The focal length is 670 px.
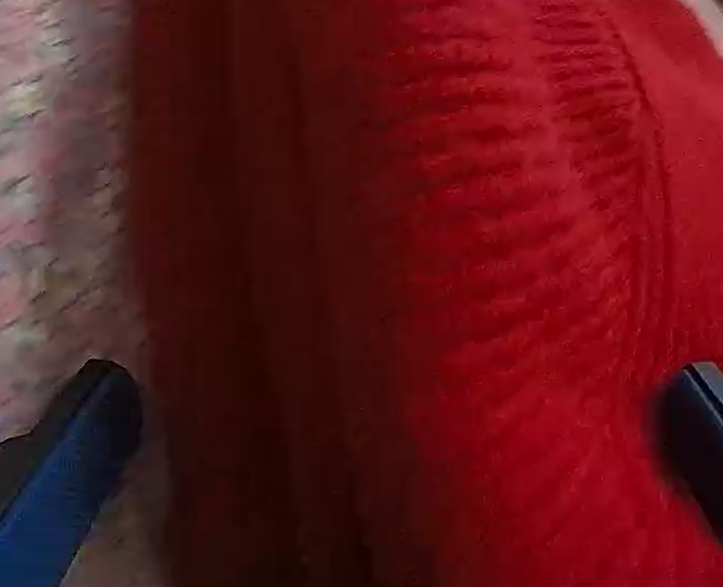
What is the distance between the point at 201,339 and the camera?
0.109 m

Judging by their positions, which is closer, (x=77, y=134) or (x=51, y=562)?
(x=51, y=562)

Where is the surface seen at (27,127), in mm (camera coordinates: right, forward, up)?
(-56, 98, 25)

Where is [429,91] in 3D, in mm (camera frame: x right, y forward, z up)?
(8, 81, 25)

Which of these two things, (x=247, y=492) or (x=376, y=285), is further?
(x=247, y=492)

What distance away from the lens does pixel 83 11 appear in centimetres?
10.9

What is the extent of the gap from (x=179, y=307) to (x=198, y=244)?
12mm

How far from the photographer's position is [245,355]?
0.368 feet

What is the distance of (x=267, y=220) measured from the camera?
102 mm

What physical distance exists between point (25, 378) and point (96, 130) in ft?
0.146

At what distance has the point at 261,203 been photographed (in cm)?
10.3

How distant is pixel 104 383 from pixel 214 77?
63mm

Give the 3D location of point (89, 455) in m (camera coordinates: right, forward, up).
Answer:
(-0.038, 0.086, -0.023)

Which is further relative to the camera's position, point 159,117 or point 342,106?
point 159,117

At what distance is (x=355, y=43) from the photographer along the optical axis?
0.277 ft

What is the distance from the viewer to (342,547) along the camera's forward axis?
3.76 inches

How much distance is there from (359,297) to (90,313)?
1.78 inches

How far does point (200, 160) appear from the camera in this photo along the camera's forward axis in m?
0.116

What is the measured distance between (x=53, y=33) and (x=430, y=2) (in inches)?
2.71

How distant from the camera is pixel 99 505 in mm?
88

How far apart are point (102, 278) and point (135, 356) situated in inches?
0.53
